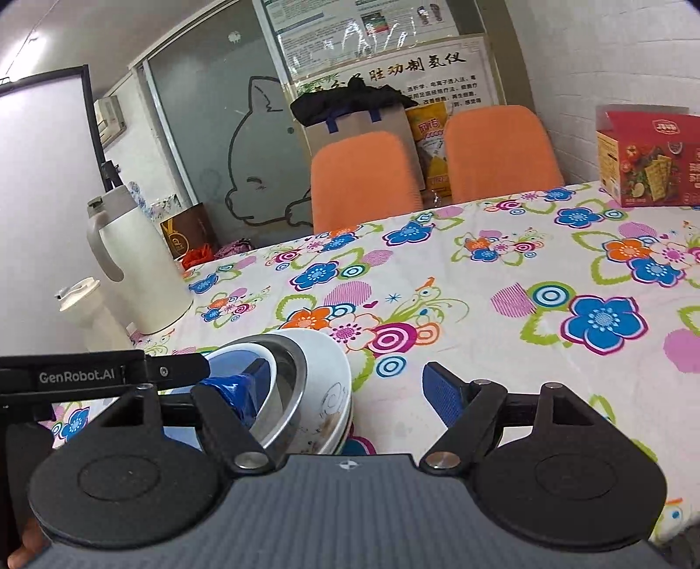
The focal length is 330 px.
How far back from the lens is the spot at pixel (x=214, y=221)?

182 centimetres.

Quick one: the spot at pixel (x=213, y=188) nearer the lens than the spot at pixel (x=603, y=261)? Reply YES or NO.

NO.

between the spot at pixel (x=480, y=176) and the spot at pixel (x=132, y=160) which is further from camera

The spot at pixel (x=132, y=160).

Which one is closer up, the spot at pixel (x=287, y=79) or the spot at pixel (x=418, y=217)?

The spot at pixel (x=418, y=217).

